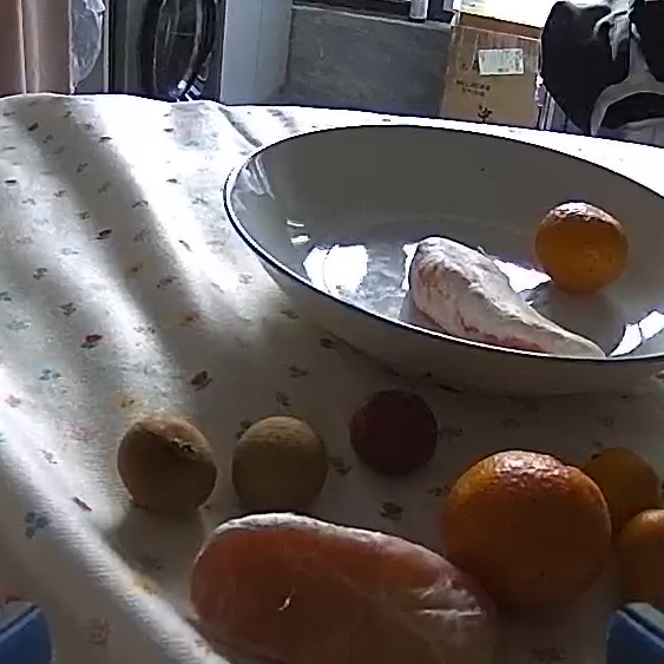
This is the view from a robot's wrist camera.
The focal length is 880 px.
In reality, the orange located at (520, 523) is 42 mm wide.
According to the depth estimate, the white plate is 381 mm from the camera.
